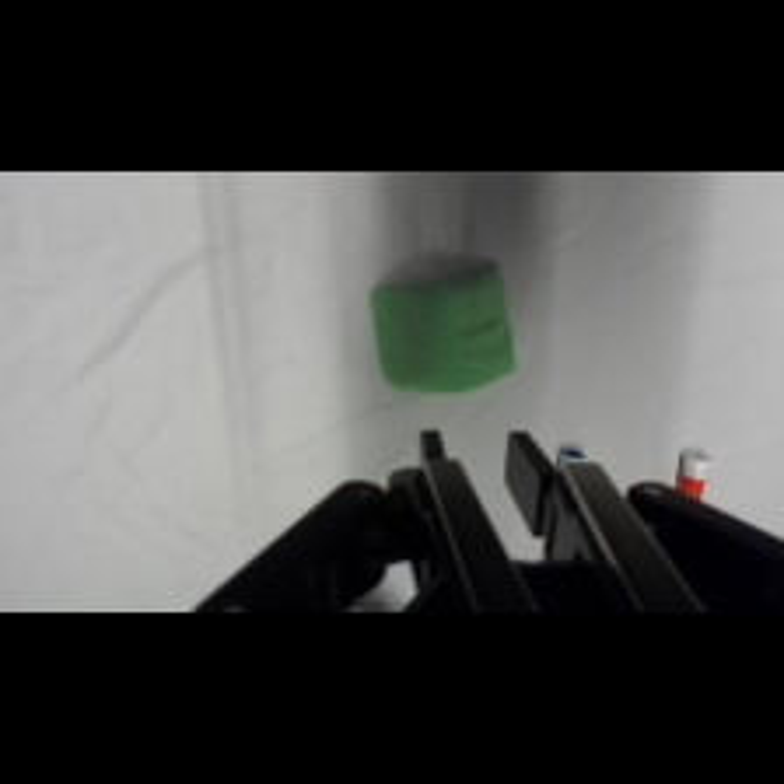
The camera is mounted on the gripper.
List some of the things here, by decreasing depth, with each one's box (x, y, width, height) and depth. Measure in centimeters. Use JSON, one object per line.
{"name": "red and white tube", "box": [676, 448, 38, 52], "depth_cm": 33.8}
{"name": "green cloth cube", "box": [371, 266, 143, 130], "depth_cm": 30.0}

